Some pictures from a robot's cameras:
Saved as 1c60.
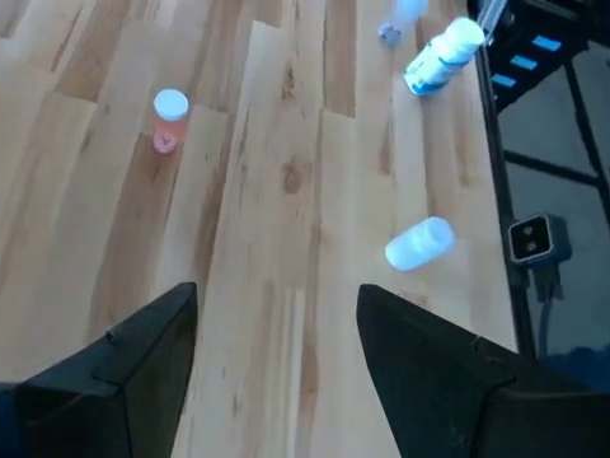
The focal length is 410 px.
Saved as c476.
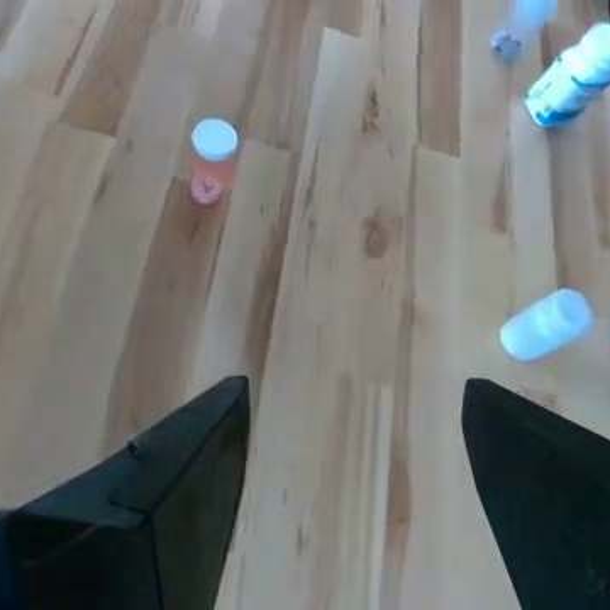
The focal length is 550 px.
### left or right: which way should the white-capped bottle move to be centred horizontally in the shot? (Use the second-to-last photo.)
left

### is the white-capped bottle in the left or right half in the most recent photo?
right

